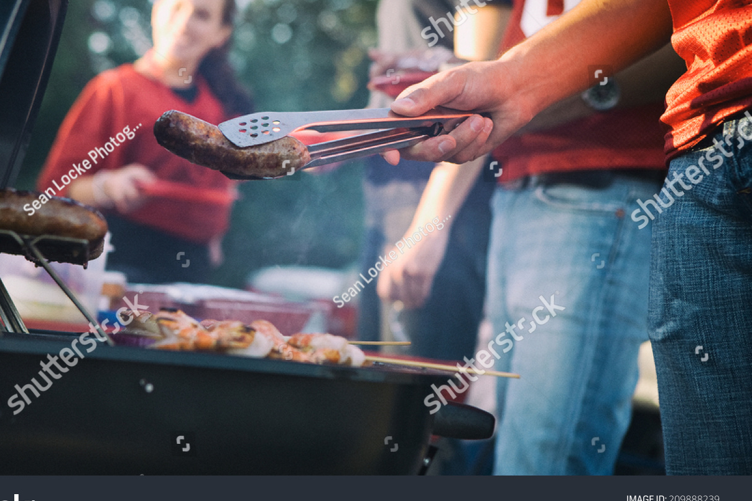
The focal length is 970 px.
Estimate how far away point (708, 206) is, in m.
0.831
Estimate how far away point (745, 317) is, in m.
0.820
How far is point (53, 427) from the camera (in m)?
0.788
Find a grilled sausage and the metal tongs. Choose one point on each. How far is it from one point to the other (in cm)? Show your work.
Grilled sausage: at (224, 151), depth ≈ 85.9 cm
Metal tongs: at (341, 122), depth ≈ 88.0 cm
Offset across the image ≈ 10.8 cm
Depth offset = 88.0 − 85.9 = 2.1 cm
Total distance = √(offset across the image² + depth offset²) = √(10.8² + 2.1²) = 11.0 cm
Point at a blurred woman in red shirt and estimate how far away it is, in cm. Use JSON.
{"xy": [127, 145], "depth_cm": 182.7}
